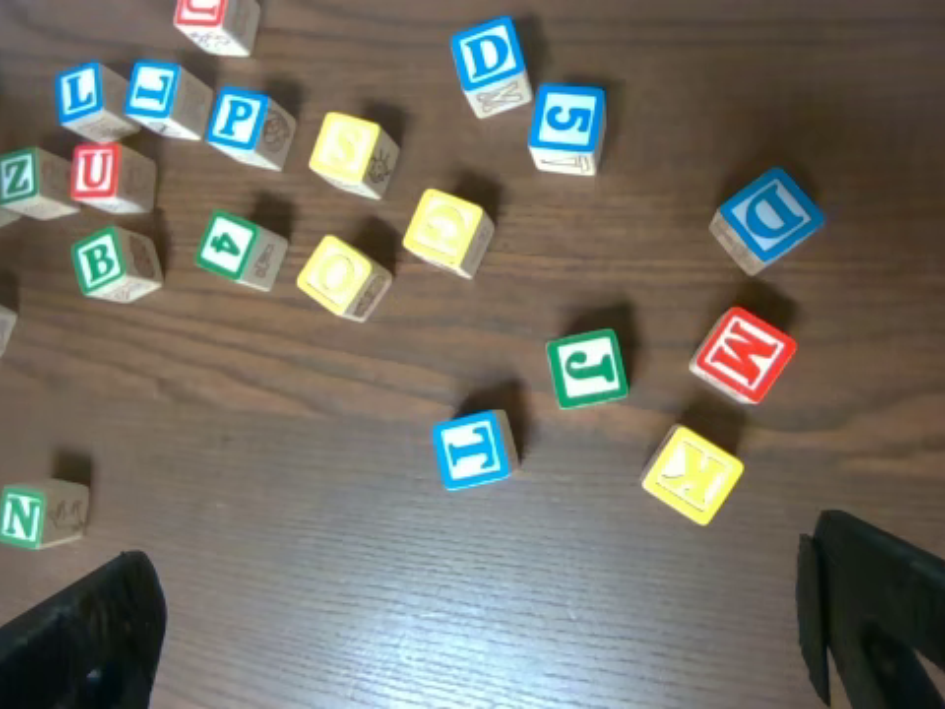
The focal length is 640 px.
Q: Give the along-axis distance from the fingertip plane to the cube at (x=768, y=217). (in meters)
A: 0.189 metres.
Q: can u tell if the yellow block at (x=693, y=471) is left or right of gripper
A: Right.
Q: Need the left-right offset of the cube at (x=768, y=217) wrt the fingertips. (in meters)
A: 0.124 metres to the right.
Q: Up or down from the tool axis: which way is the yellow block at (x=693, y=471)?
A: Down.
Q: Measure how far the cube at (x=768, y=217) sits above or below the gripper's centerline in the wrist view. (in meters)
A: 0.013 metres up.
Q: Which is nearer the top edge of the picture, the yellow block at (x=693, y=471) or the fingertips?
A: The yellow block at (x=693, y=471).
